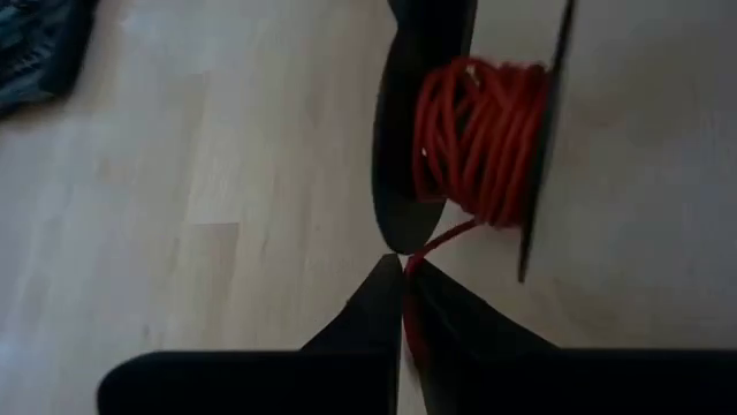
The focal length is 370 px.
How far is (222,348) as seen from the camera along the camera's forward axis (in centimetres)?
17.9

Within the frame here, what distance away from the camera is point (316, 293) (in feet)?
0.54

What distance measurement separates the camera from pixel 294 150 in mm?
189

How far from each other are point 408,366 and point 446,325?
79mm

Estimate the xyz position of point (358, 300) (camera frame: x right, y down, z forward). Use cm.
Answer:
(-0.3, 1.8, 7.7)

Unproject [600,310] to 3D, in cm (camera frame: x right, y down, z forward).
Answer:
(7.3, 3.2, 11.7)

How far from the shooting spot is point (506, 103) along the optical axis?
0.09 m

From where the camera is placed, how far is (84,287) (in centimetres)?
24.2

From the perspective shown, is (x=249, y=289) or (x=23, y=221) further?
(x=23, y=221)

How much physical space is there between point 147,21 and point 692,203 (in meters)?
0.36

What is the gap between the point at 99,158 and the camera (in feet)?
0.89

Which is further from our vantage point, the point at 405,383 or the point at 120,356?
the point at 120,356

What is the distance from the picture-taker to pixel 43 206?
293 mm

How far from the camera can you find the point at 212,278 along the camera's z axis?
7.62 inches

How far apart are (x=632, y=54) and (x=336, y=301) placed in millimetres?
145

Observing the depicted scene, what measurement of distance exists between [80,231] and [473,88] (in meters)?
0.29

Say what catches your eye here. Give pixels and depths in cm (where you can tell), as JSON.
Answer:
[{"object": "thin red cord", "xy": [484, 131]}, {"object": "black spool", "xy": [405, 137], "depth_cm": 9.5}]

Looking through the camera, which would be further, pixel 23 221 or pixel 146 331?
pixel 23 221
